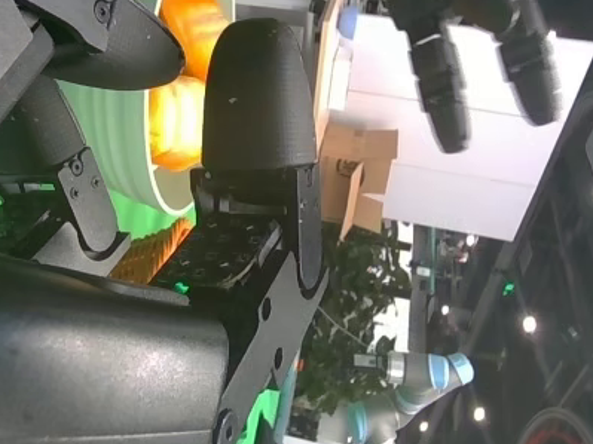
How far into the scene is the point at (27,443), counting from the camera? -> Approx. 7.2 centimetres
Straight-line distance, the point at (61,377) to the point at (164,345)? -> Approx. 2.0 centimetres
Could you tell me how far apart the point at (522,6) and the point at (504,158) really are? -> Approx. 218.0 centimetres
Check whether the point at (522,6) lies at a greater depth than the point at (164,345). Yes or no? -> Yes
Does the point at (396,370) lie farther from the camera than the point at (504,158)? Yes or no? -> No
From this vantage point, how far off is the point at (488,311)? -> Approx. 502.6 centimetres
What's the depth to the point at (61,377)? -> Approx. 7.6 centimetres
